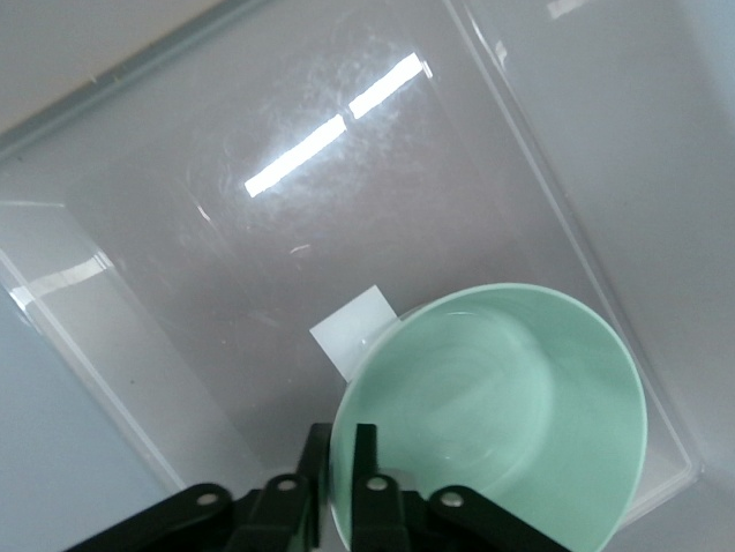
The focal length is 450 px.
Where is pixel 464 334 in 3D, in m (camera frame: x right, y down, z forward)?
(0.042, 0.025, 0.195)

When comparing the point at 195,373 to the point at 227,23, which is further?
the point at 195,373

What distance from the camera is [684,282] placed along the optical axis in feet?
0.649

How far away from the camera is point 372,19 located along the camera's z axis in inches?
6.90

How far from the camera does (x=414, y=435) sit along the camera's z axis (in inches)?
7.89

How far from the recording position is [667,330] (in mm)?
203

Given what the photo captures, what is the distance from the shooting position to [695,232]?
0.635 ft

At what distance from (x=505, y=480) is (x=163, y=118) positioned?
0.212 meters

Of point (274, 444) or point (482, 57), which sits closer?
point (482, 57)

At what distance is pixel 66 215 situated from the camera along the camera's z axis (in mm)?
179

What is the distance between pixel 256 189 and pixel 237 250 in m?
0.026

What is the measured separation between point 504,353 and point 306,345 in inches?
3.45

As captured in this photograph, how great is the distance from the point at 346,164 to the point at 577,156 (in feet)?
0.320

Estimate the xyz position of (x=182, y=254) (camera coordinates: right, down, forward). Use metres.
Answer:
(-0.076, -0.009, 0.184)

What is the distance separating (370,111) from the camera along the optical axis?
0.181 m

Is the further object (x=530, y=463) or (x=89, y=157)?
(x=530, y=463)

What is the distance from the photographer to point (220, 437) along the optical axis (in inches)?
7.79

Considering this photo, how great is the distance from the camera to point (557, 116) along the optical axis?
0.606 feet

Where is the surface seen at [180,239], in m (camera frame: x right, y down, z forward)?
(-0.076, -0.015, 0.183)

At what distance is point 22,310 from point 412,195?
168mm

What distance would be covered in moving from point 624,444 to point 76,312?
0.225 m
